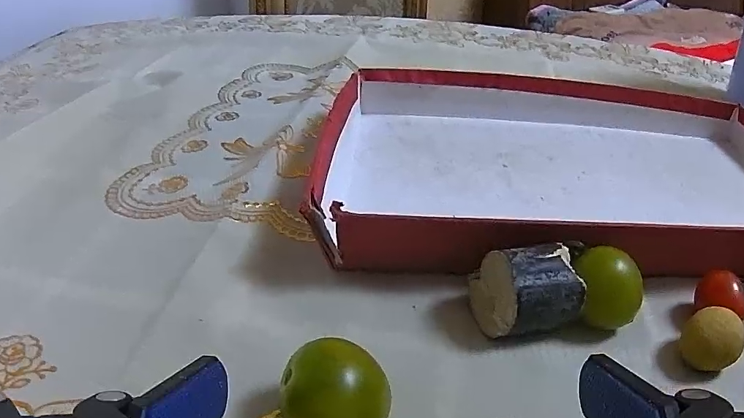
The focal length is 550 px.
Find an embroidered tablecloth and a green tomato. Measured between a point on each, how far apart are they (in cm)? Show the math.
Embroidered tablecloth: pixel (44, 197), depth ≈ 28.1 cm
Green tomato: pixel (335, 391), depth ≈ 15.2 cm
Offset in the image plane ≈ 20.8 cm
Depth offset = 28.1 - 15.2 = 12.9 cm
Straight-line distance = sqrt(offset in the image plane^2 + depth offset^2) = sqrt(20.8^2 + 12.9^2) = 24.5 cm
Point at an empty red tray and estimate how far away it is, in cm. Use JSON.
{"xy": [568, 164], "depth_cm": 34.5}
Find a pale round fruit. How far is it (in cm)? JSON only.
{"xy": [712, 337], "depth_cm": 19.0}
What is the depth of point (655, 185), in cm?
32.6
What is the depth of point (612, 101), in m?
0.391
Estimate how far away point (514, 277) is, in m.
0.199
